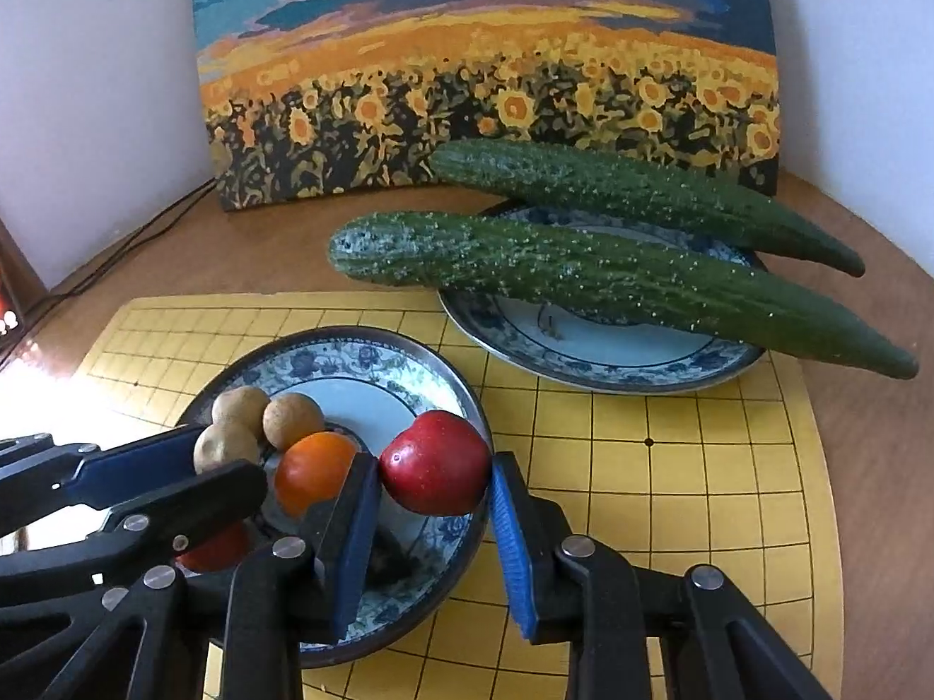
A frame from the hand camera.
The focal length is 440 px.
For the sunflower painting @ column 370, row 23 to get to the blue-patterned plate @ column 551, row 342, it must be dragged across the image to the right.
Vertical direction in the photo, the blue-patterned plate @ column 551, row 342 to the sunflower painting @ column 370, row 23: up.
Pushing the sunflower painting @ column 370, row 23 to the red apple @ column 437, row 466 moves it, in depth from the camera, closer
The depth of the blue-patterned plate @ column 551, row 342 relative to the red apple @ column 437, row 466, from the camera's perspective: farther.
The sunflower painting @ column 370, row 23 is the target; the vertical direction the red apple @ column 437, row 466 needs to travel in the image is up.
